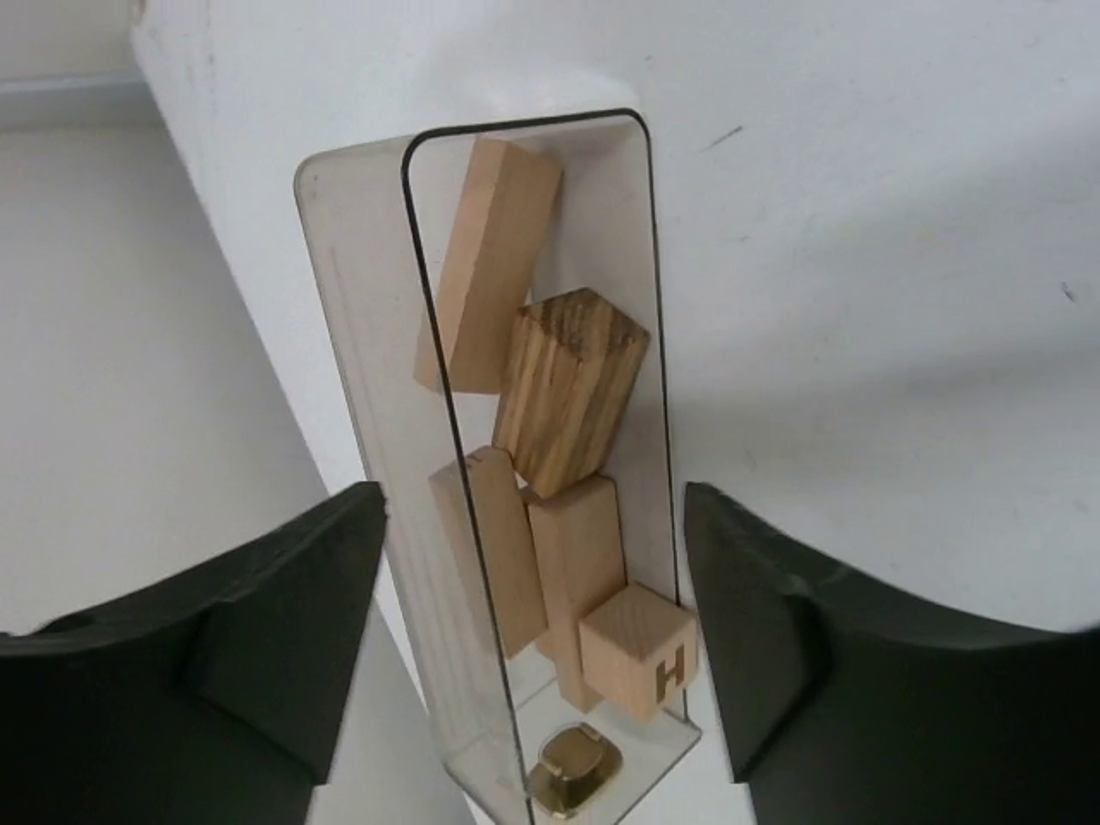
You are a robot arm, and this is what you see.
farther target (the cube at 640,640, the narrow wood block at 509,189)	cube
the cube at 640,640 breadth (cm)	4.2
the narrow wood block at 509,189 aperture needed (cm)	2.6
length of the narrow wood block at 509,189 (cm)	7.4
